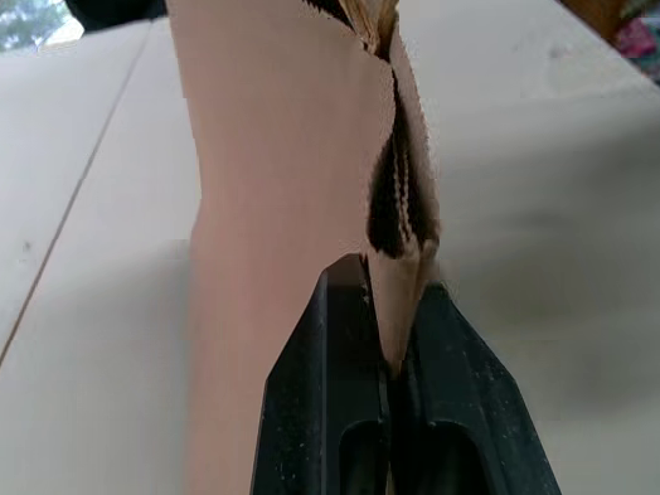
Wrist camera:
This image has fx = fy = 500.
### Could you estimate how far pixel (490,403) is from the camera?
0.062 m

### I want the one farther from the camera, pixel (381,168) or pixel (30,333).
pixel (30,333)

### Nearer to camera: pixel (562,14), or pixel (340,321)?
pixel (340,321)

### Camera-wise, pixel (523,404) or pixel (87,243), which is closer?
pixel (523,404)

